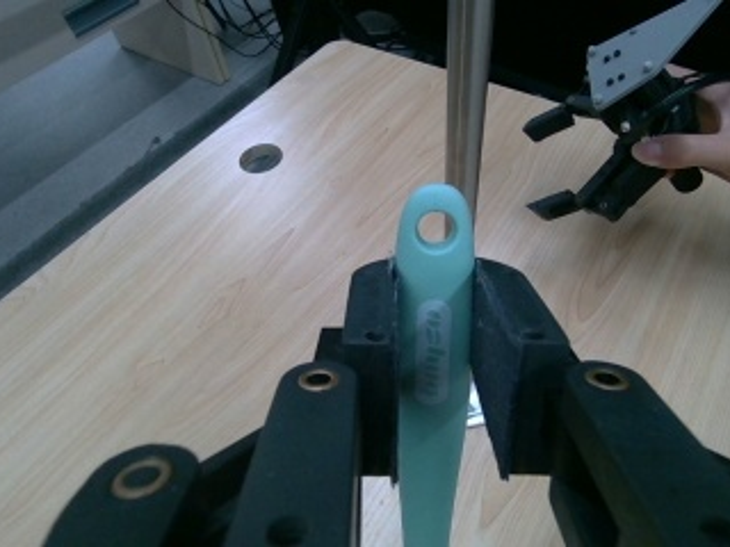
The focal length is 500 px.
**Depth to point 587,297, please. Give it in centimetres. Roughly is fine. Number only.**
42

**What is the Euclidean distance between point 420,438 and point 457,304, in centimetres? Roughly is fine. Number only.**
4

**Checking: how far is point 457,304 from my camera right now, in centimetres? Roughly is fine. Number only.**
11

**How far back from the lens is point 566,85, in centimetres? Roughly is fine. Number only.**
144

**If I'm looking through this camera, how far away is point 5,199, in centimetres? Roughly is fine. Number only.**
149

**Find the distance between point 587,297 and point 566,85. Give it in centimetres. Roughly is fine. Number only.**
125

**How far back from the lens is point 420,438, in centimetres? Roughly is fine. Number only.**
13

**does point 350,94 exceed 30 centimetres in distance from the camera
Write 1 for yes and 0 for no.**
1

